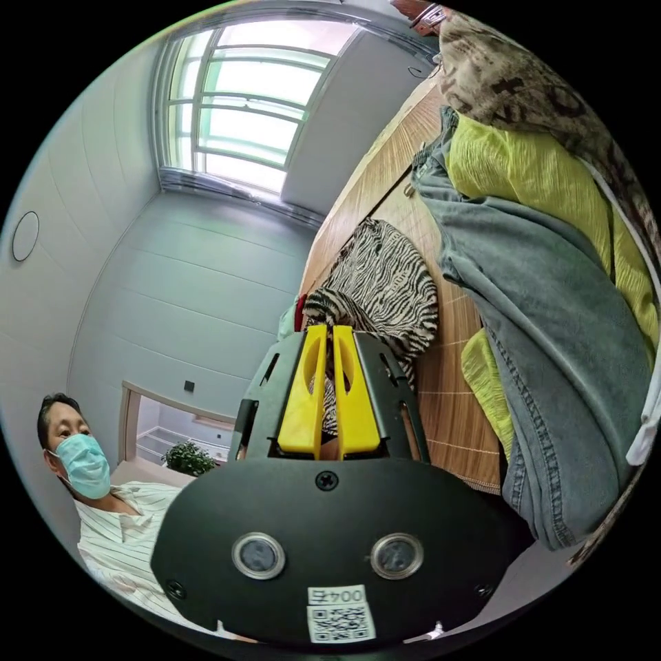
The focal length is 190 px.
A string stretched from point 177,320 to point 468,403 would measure 2.40 m.
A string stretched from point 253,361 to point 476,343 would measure 2.05 m.
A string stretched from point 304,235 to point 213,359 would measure 2.02 m.
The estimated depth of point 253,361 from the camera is 1.96 m.
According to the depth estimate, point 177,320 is 1.70 m from the camera.
